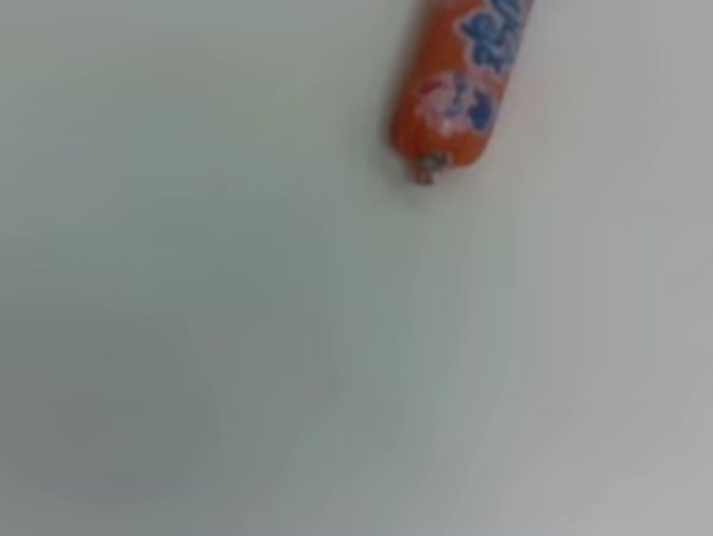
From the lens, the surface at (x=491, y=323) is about 38.1 centimeters away.
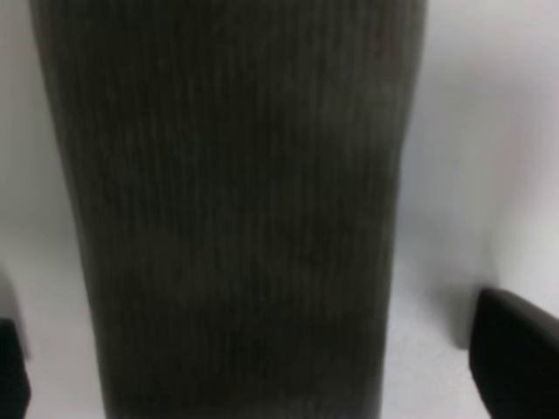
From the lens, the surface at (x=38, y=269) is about 11.7 centimeters away.
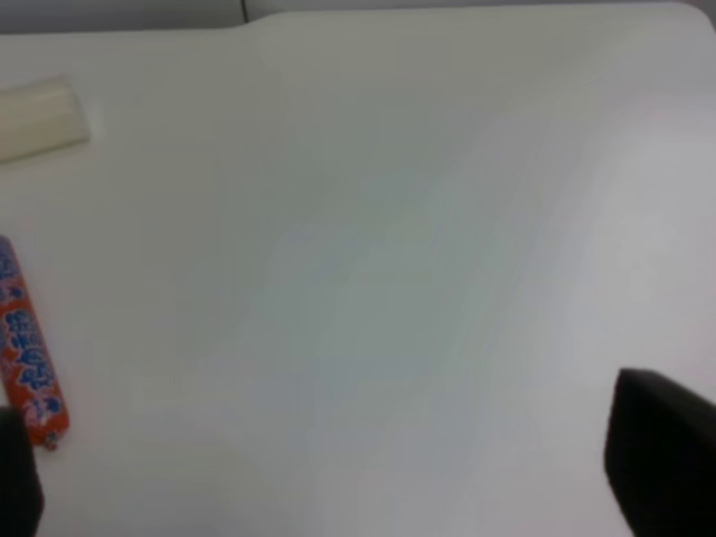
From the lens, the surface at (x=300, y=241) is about 46.8 centimeters away.
